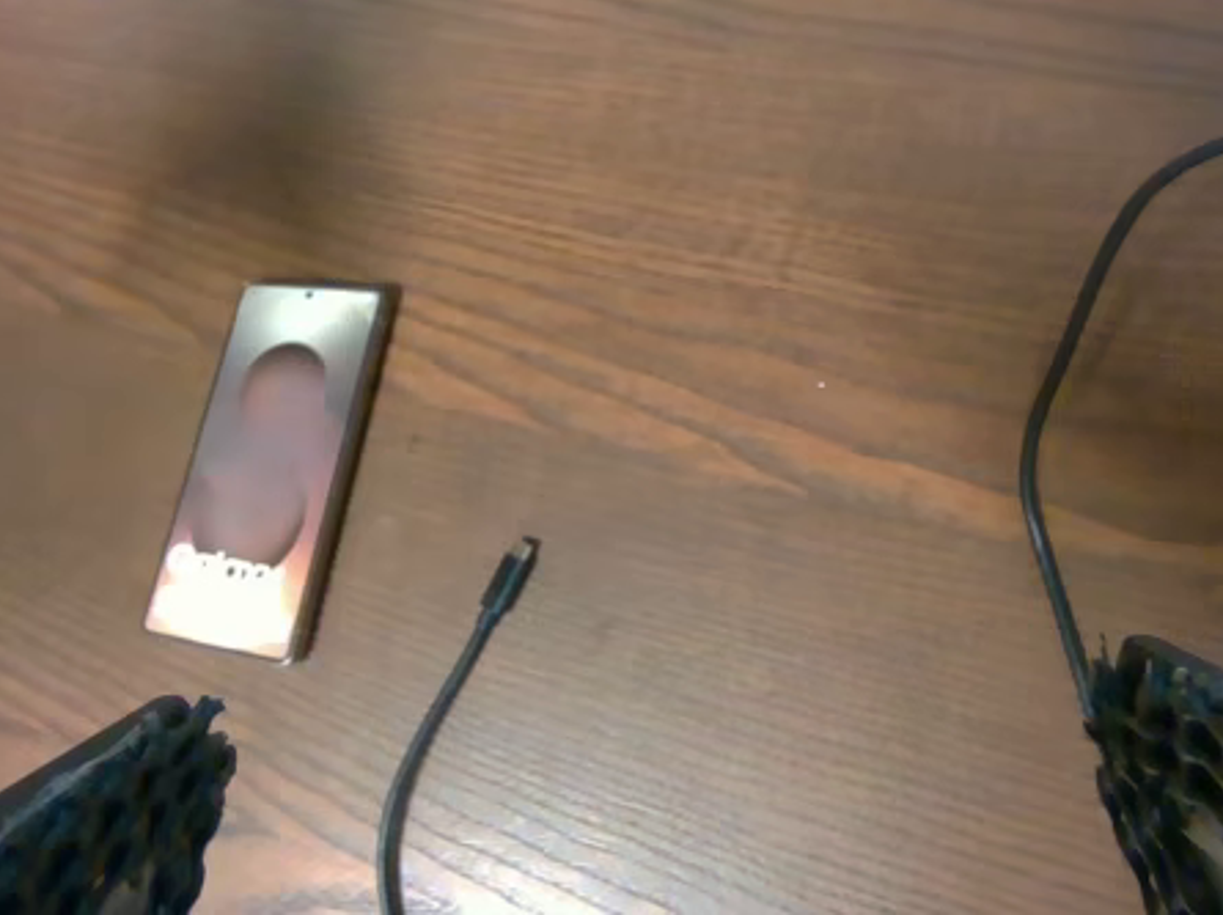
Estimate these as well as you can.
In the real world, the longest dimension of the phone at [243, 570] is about 0.16 meters.
